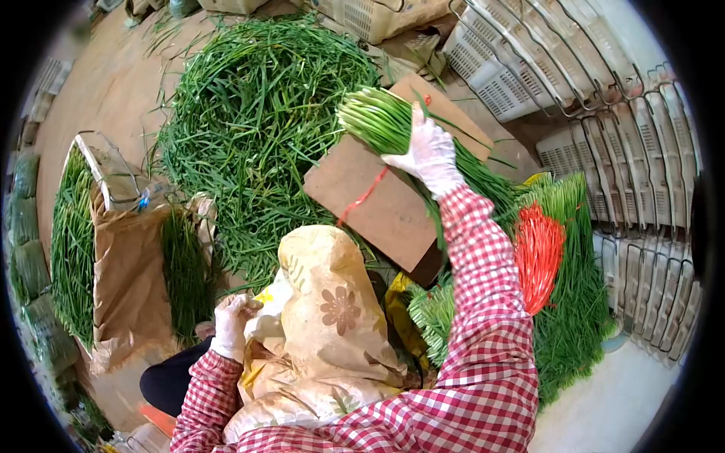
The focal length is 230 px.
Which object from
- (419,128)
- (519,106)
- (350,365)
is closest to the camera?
(350,365)

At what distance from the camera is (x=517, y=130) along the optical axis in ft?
2.762

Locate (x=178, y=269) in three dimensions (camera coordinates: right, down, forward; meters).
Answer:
(-0.573, 0.130, 0.577)

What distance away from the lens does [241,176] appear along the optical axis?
53.9cm

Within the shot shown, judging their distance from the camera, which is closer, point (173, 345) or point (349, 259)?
point (349, 259)

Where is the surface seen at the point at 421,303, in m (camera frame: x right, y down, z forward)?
(0.174, 0.197, 0.571)

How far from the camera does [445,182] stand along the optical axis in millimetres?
323

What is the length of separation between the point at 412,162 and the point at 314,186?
0.591 ft

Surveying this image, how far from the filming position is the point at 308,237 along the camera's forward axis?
0.314m

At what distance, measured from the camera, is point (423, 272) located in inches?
23.26

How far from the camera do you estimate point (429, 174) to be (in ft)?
1.104

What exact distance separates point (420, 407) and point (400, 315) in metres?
0.553

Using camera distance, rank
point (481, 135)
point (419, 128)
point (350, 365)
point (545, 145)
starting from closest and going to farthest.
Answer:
point (350, 365) → point (419, 128) → point (481, 135) → point (545, 145)

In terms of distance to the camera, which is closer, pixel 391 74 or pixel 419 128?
pixel 419 128

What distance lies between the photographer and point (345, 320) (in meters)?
0.271

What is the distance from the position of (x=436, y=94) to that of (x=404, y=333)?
0.713 metres

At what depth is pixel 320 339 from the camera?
0.257 m

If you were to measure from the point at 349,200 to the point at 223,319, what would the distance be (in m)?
0.316

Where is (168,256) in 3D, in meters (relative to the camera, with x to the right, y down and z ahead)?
(-0.613, 0.089, 0.568)

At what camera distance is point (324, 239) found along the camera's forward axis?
0.304 m

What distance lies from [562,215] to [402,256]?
0.620m

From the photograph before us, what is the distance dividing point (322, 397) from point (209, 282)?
63.4 centimetres

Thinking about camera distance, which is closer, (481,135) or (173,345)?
(481,135)
